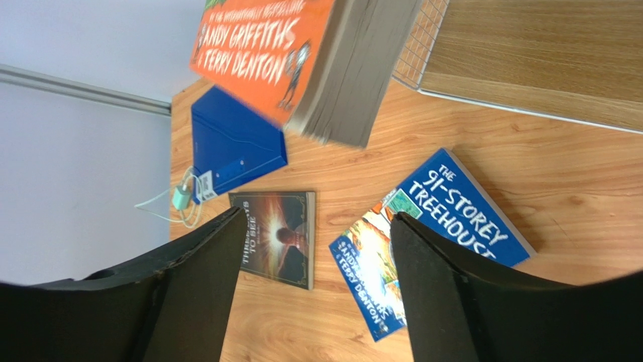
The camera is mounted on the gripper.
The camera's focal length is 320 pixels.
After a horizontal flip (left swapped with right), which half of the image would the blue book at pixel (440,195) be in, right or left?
left

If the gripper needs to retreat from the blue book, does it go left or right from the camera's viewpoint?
left

